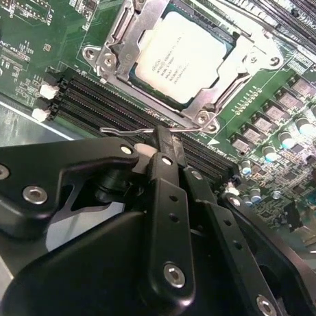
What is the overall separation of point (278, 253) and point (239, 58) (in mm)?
106

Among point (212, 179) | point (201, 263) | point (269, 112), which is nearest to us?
point (201, 263)

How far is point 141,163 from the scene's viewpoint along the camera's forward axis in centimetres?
11.7

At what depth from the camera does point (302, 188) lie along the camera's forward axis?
0.22m

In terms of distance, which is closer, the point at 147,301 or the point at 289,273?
the point at 147,301

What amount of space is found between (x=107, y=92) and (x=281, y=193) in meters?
0.16

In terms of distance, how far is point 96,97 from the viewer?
0.18 m

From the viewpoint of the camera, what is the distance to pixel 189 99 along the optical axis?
174mm

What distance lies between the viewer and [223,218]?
9.7 cm

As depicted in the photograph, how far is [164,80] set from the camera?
0.17m

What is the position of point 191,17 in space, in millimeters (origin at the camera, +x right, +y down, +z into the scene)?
(18, -74, 143)

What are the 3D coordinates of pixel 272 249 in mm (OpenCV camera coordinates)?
(42, 33, 100)

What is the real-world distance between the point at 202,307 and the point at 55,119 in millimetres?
171

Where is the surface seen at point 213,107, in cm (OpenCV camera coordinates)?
(3.6, -3.3, 17.7)

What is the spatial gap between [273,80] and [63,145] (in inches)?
5.28

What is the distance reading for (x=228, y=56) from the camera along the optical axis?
0.503 feet

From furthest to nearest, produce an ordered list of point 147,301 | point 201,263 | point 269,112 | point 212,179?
point 212,179 → point 269,112 → point 201,263 → point 147,301

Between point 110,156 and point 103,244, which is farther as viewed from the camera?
point 110,156

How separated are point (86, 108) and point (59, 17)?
0.06 metres

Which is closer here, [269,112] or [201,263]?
[201,263]

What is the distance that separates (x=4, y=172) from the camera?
6.9 centimetres

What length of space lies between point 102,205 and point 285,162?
0.504 ft

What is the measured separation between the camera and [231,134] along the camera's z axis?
0.19 meters
